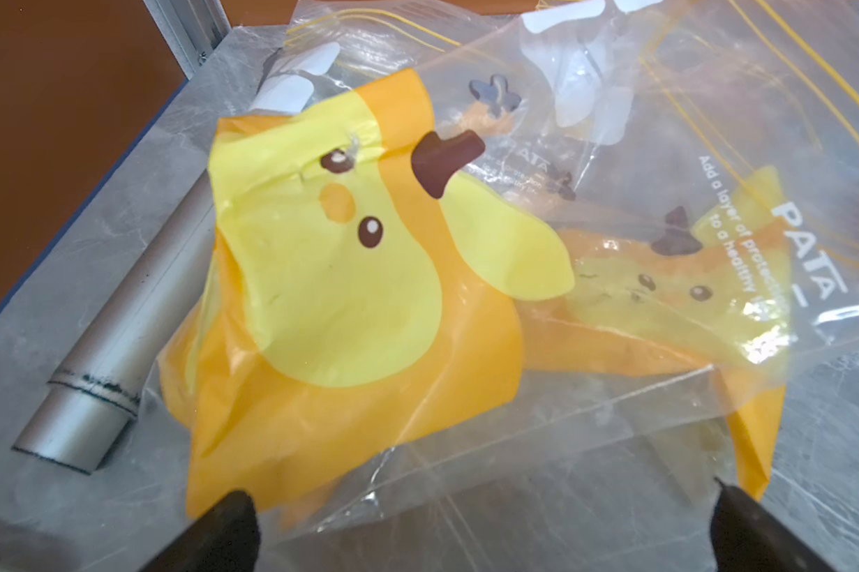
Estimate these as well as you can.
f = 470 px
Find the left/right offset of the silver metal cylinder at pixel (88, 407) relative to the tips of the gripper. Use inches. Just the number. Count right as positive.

-5

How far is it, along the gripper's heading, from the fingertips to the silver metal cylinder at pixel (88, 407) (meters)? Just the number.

0.06

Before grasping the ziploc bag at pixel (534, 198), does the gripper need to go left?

No.

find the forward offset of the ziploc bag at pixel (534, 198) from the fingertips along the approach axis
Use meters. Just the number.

0.07

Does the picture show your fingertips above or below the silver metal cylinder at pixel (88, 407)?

Below.

